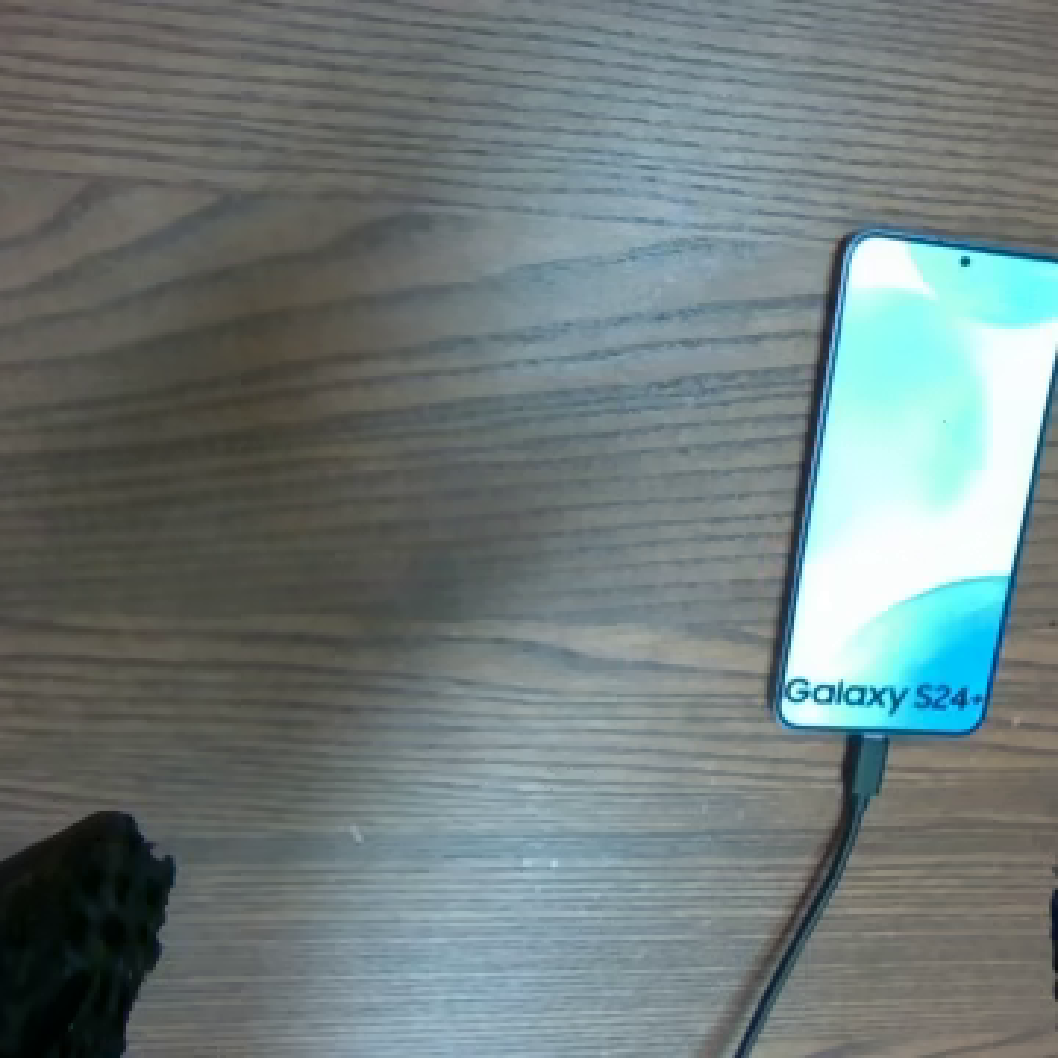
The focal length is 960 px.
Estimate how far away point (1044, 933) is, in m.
0.358
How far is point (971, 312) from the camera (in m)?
0.289
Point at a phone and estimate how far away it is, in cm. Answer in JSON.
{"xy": [947, 336], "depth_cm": 29.0}
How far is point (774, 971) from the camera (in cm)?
34.2
